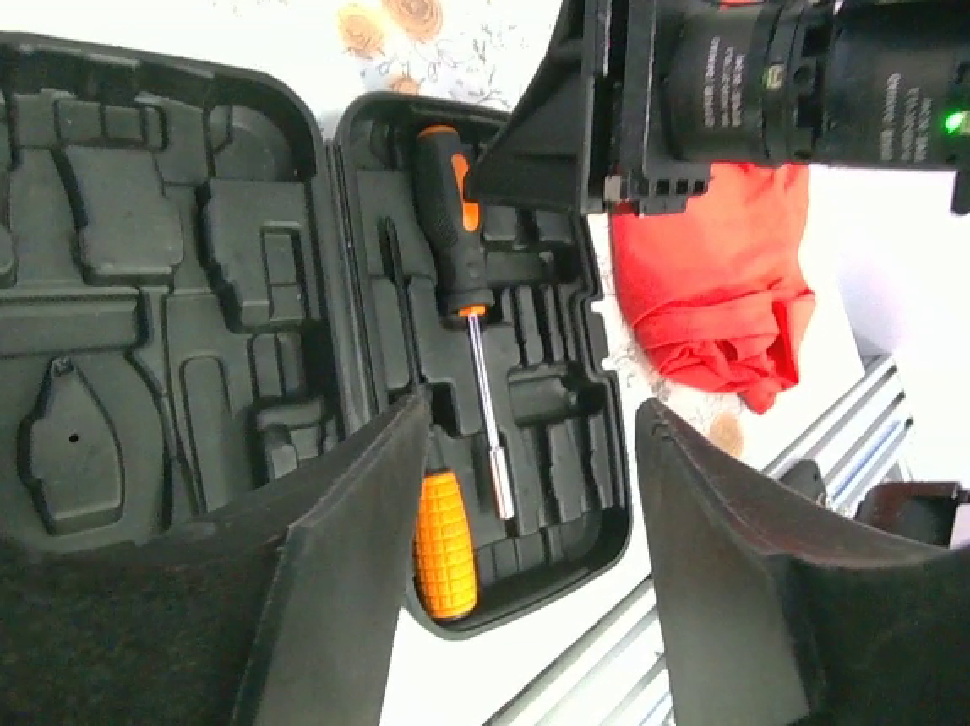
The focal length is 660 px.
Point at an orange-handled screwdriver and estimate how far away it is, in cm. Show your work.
Pixel: (441, 547)
Endpoints: (433, 475), (451, 619)
Size in the image = sqrt((451 - 433)^2 + (619 - 475)^2) = 145 px
Actual size ≈ 6.3 cm
Depth = focal length * actual size / size in the image = 660 * 6.3 / 145 = 28.7 cm
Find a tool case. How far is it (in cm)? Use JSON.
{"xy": [220, 304], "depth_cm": 26.9}
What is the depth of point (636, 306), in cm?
42.8
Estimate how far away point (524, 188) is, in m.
0.288
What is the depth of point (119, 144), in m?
0.253
